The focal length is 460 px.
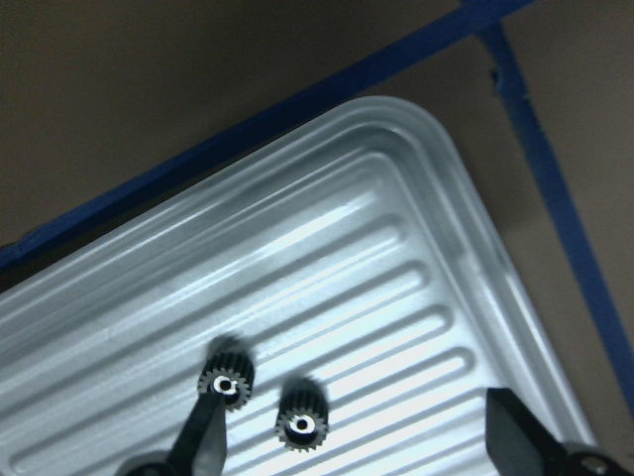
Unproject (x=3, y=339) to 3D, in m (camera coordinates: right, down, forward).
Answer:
(-0.134, 0.044, 0.191)

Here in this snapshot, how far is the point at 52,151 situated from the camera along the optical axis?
0.581 ft

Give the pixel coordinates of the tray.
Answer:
[396, 188]

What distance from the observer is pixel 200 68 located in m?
0.168

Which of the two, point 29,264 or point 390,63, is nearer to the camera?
point 390,63

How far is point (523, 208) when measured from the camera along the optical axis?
17.2 centimetres

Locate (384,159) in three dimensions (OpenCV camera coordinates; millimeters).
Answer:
(23, -28, 169)

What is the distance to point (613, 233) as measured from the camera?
17.2cm

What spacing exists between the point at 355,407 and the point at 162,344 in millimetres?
84

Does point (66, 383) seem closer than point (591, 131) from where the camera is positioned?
No

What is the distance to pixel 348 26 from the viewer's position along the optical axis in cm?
16.3

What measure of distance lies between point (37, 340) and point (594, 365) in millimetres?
229

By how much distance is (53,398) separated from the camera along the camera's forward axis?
19.6 centimetres

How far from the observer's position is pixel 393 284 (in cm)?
17.9

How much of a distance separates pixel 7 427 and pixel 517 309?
8.75 inches

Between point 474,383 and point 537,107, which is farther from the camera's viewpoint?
point 474,383

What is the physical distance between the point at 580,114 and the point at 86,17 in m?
0.182

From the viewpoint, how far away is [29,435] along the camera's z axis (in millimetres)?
200
